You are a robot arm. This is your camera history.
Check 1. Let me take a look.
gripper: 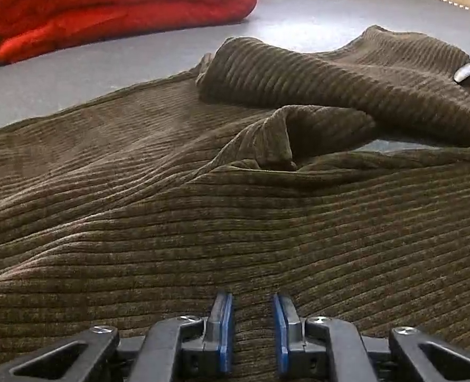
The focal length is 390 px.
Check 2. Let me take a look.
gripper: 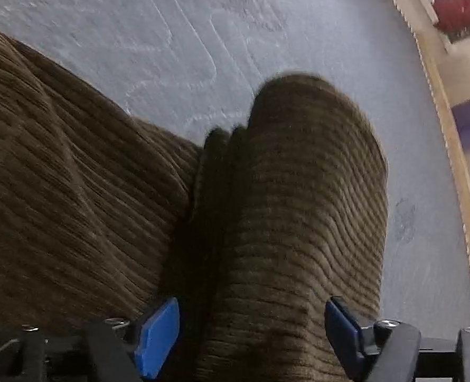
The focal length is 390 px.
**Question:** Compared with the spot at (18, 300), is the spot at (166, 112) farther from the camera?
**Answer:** yes

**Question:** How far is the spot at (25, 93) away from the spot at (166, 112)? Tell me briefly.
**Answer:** About 16.2 centimeters.

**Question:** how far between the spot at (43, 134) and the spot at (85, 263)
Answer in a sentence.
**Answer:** That's roughly 6.5 centimeters.

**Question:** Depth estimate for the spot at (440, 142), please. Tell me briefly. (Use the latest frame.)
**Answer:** Around 116.4 centimeters.

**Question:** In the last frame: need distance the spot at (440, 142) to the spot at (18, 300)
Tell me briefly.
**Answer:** Looks like 129.1 centimeters.

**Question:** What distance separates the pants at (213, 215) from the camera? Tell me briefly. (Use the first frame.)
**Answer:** Around 18.6 centimeters.

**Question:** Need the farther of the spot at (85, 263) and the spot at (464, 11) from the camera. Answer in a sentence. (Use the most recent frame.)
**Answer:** That would be the spot at (464, 11).

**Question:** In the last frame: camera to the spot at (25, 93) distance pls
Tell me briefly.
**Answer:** Maybe 16.4 centimeters.

